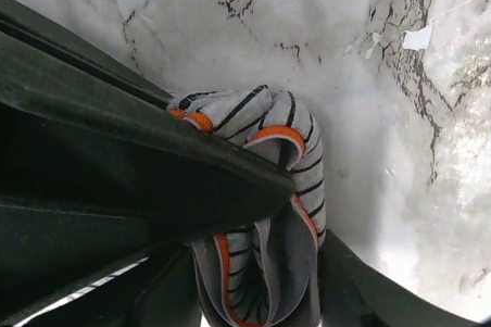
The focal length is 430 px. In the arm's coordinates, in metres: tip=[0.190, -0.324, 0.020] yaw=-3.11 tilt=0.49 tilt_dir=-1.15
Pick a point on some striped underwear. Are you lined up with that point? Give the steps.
Striped underwear: pixel (255, 269)
Going straight down, the gripper lands at: (258, 239)
Error right in the image: about 0.003 m
Error up in the image: about 0.000 m
Image right, in the arm's axes = (cos(yaw), sin(yaw)) = (cos(-3.11), sin(-3.11)) = (-1.000, -0.032)
Image up, in the arm's axes = (-sin(yaw), cos(yaw)) = (0.032, -1.000)
Move = error right * image right + error up * image up = 0.003 * (-1.000, -0.032) + 0.000 * (0.032, -1.000) = (-0.003, 0.000) m
New position = tip + move = (0.190, -0.324) + (-0.003, 0.000) = (0.187, -0.324) m
Length of the move = sqrt((-0.003)^2 + 0.000^2) = 0.003 m
Lined up (within 0.02 m)? 0.003 < 0.02, so yes
